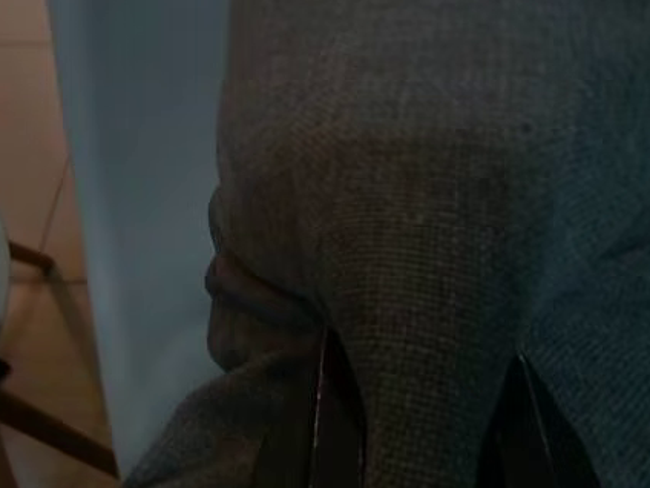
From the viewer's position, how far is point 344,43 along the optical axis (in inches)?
3.61

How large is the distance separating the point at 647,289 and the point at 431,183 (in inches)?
2.08

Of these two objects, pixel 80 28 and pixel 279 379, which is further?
pixel 80 28

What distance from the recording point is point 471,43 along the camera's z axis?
87 mm

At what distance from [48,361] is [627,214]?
935 millimetres

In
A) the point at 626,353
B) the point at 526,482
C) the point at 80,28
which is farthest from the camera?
the point at 80,28

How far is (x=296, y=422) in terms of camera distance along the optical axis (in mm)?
74

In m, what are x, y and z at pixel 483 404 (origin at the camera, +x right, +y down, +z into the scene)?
(0.018, 0.018, 0.071)

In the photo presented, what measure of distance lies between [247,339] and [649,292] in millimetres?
84

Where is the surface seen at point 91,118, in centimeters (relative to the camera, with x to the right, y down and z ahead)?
(-11.5, -6.1, 31.5)

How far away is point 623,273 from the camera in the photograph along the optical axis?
0.330 feet

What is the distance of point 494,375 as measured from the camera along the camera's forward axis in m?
0.072

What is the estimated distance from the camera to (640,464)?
8.8cm

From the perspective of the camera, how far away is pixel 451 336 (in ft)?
0.229

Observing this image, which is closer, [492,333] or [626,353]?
[492,333]

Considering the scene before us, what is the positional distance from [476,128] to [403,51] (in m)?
0.017

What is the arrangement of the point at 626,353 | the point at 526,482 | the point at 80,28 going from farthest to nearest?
the point at 80,28 > the point at 626,353 > the point at 526,482

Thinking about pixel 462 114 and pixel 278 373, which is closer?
pixel 462 114

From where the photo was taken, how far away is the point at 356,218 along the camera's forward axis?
0.251ft

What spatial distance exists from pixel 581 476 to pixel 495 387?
1.3 cm

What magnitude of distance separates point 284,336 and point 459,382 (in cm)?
6.3

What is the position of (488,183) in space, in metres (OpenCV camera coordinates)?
(0.020, -0.007, 0.075)

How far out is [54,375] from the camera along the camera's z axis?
0.889 m
